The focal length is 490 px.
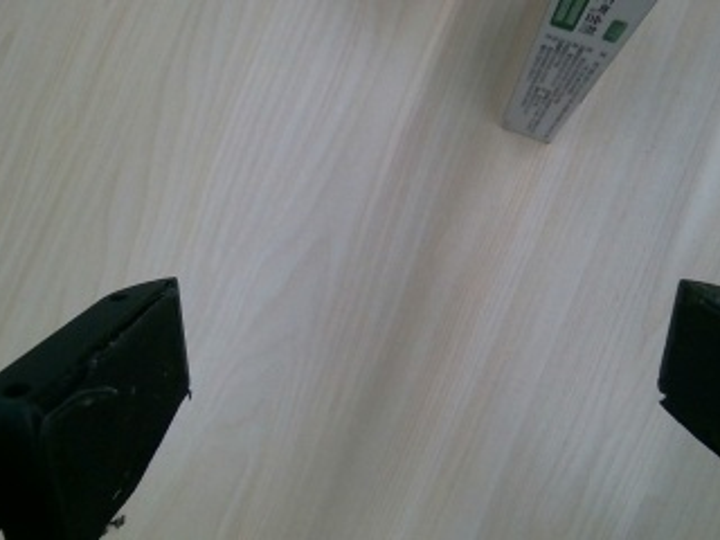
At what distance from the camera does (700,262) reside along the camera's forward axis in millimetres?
236

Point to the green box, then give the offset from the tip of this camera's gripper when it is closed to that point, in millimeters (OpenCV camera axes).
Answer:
(572, 61), offset (63, -83, 61)

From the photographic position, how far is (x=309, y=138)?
10.89 inches

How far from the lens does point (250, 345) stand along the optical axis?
0.892ft

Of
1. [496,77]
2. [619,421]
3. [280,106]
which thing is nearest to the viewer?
[619,421]

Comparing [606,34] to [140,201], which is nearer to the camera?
[606,34]

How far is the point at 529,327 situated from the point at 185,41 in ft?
0.850

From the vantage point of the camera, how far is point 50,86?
310mm

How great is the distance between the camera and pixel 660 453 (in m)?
0.231

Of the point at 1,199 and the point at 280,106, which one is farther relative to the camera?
the point at 1,199

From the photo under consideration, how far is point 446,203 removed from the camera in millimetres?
260

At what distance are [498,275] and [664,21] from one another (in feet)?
0.523

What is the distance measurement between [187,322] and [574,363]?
0.210 metres

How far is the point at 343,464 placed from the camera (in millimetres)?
257

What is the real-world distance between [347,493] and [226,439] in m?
0.072

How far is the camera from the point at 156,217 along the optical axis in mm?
289

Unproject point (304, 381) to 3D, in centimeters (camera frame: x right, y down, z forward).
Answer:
(-3.0, 6.0, 26.5)

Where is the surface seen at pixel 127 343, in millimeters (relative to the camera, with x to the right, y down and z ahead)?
(-34, 11, 72)
